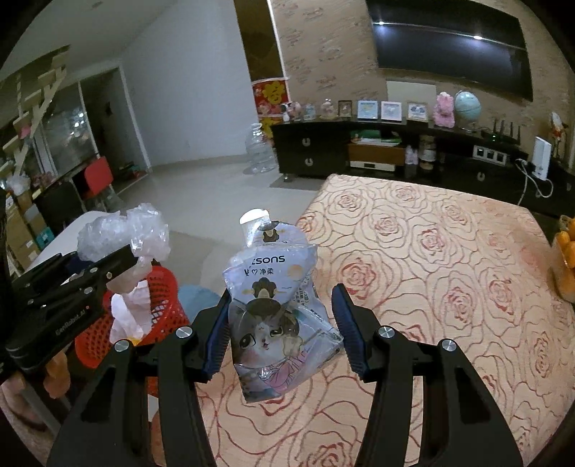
the depth at the printed pouch @ (277, 287)?
[A] 10.0cm
[B] 36.3cm
[C] 19.0cm
Answer:
A
Less than 21cm from the camera: is that where the basket @ (162, 295) is?
[A] Yes
[B] No
Answer:
B
Which of these is closer to the viewer: the surface at (344, 83) or the surface at (215, 119)?
[A] the surface at (344, 83)
[B] the surface at (215, 119)
Answer:
A
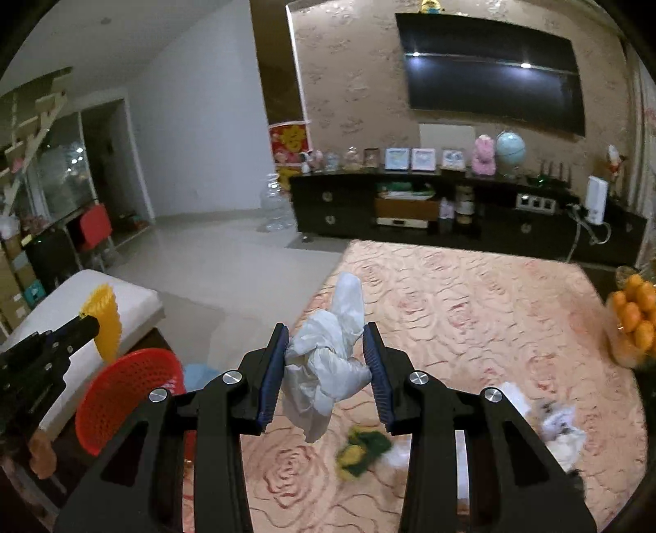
the depth at the crumpled white plastic bag @ (328, 361)?
[A] 10.3cm
[B] 47.6cm
[C] 17.2cm
[D] 28.6cm
Answer:
A
Less than 20cm from the camera: is that where the pink rose-patterned cloth @ (471, 311) is?
[A] No
[B] Yes
Answer:
A
Which of these is closer to the viewer: the surface at (367, 128) or the green-yellow wrapper @ (361, 449)?
[A] the green-yellow wrapper @ (361, 449)
[B] the surface at (367, 128)
Answer:
A
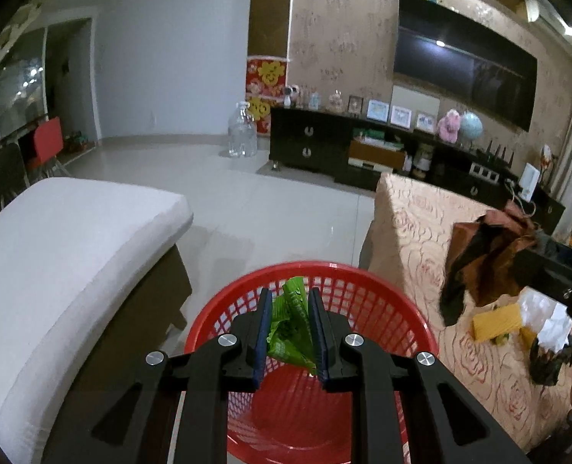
the depth at the surface at (326, 124)?
[A] 256.3cm
[B] 129.0cm
Answer:
B
Less than 200cm from the camera: is that where the dark TV cabinet @ (326, 137) is?
[A] Yes
[B] No
Answer:
A
Which of these is closer to the viewer: the surface at (450, 75) or the red plastic basket @ (387, 317)?
[A] the surface at (450, 75)
[B] the red plastic basket @ (387, 317)
Answer:
B
